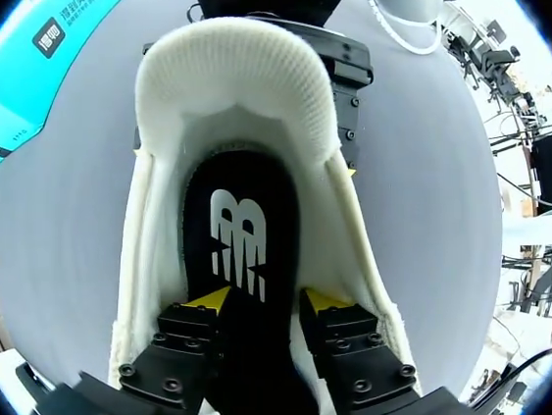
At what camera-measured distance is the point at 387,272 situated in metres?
0.147

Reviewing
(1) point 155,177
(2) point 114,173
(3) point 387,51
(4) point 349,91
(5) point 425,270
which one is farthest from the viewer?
(3) point 387,51

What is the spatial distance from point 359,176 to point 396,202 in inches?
1.65

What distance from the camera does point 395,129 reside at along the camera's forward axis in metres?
0.163

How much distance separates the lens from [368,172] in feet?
0.505

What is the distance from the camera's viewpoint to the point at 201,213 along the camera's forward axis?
0.100 metres

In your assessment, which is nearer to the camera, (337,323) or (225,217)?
(337,323)

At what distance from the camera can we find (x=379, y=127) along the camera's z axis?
16.1 cm

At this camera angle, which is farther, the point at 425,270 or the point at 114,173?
the point at 425,270

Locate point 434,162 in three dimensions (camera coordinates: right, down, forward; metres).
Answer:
(0.167, -0.047, 0.166)

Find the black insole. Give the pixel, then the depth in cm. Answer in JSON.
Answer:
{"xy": [240, 225], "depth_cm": 10.1}

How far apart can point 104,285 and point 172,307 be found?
0.109m

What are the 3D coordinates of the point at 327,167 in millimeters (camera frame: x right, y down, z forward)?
(18, -14, 67)

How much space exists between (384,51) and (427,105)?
8.8 centimetres

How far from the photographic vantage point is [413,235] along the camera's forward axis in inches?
6.03

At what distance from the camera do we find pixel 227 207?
101 millimetres

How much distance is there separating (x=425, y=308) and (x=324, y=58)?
0.224 meters

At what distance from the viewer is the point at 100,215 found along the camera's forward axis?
0.411ft
